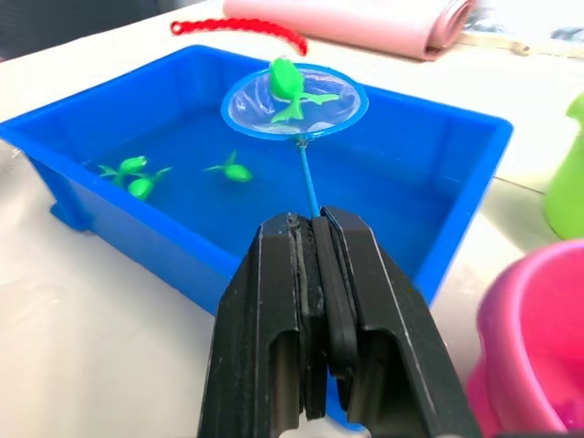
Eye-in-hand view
### How far is point (103,251) from where the picture was taken? Tell me briefly.
25.4 cm.

### Camera-to-point (134,389) range? Tell me briefly.
I'd say 18.7 cm.

### What distance separates point (241,88) from the camera? Tell me briefly.
Around 20.8 cm.

### Estimate the distance between the camera and point (393,277). Tell me briefly.
Maybe 6.4 cm.

